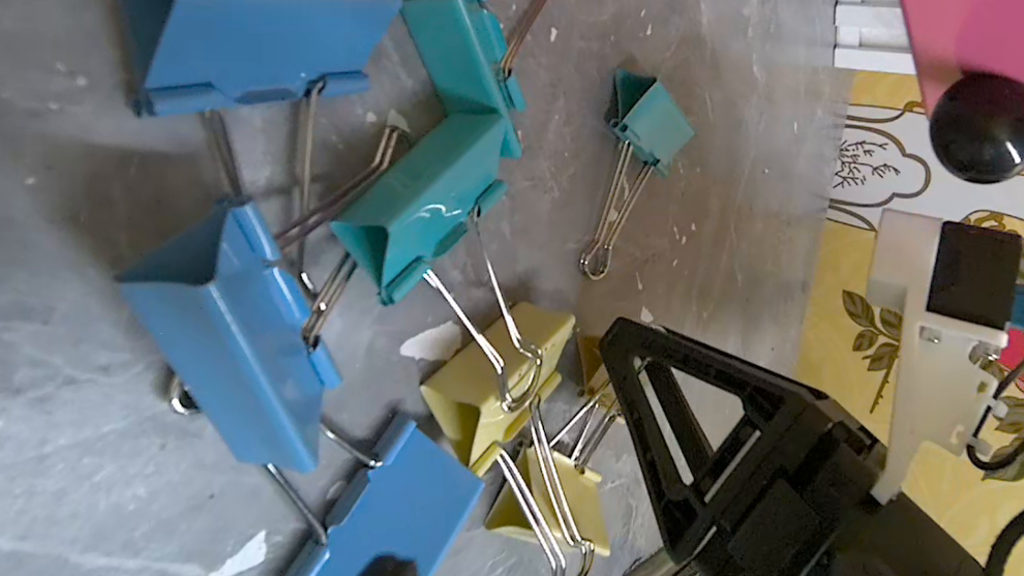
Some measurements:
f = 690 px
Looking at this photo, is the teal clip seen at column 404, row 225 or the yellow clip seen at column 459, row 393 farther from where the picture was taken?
the yellow clip
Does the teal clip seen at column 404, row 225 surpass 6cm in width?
no
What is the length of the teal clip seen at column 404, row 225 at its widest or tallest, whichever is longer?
5.3cm
